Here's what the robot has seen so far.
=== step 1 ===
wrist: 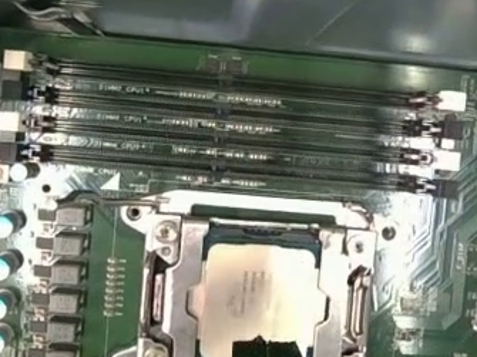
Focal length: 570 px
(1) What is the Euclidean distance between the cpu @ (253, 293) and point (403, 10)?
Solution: Somewhere around 11.2cm.
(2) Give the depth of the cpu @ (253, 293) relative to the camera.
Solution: Estimated at 20.6cm.
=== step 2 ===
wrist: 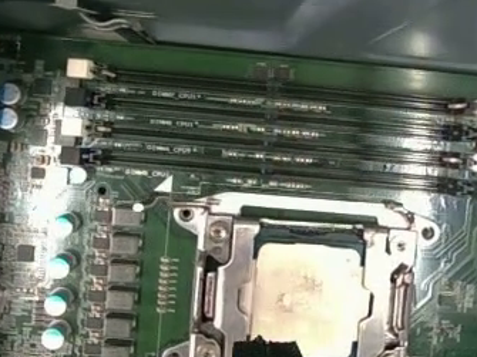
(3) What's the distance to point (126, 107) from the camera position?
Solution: 21.2cm or so.
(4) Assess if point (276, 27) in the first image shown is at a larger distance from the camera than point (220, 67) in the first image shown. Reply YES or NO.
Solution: NO.
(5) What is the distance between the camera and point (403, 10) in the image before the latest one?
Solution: 14.3cm or so.
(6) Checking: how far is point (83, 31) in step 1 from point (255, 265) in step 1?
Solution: roughly 10.6cm
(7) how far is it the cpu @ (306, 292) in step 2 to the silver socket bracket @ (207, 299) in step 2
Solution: I get 3.8cm.
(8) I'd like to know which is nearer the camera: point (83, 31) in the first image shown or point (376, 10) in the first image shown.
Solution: Pretty sure it's point (376, 10) in the first image shown.
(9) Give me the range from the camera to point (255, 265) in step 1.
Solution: Estimated at 20.6cm.
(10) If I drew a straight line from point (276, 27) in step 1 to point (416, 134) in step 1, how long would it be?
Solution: Somewhere around 7.0cm.
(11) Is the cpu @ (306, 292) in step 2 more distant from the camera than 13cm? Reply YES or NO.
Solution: YES.
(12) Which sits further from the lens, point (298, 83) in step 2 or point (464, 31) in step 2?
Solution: That's point (298, 83) in step 2.
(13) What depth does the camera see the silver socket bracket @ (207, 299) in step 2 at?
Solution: 21.8cm from the camera.
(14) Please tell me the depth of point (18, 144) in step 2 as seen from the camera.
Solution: Point (18, 144) in step 2 sits about 21.3cm away.
